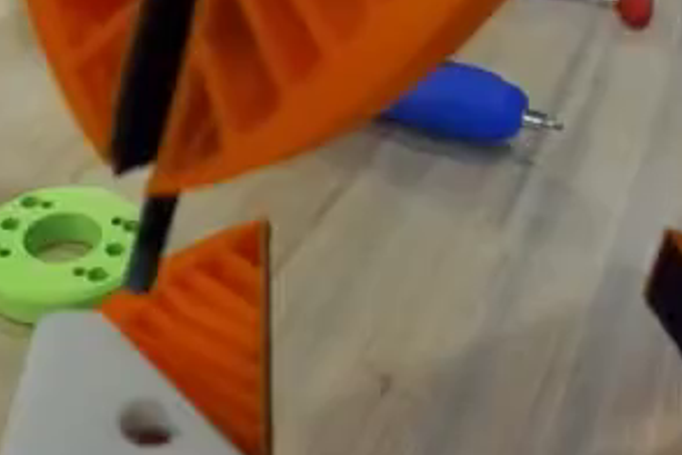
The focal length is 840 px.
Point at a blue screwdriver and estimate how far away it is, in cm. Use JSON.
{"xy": [462, 105], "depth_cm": 51.1}
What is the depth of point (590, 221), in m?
0.48
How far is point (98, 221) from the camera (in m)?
0.42
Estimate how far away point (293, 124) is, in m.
0.12
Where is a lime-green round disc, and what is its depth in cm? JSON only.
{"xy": [54, 242], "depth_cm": 43.5}
